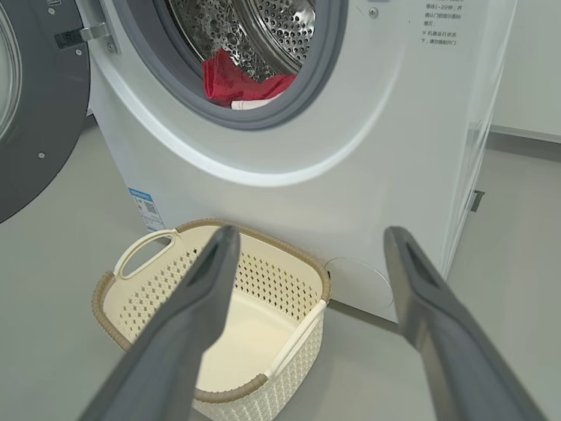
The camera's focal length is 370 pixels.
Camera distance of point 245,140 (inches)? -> about 20.3 in
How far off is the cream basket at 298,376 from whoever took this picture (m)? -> about 0.463 m
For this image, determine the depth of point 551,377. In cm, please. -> about 48.8 cm
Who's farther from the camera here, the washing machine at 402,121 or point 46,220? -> point 46,220
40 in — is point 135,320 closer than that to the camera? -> yes
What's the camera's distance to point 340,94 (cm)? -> about 40.7 cm
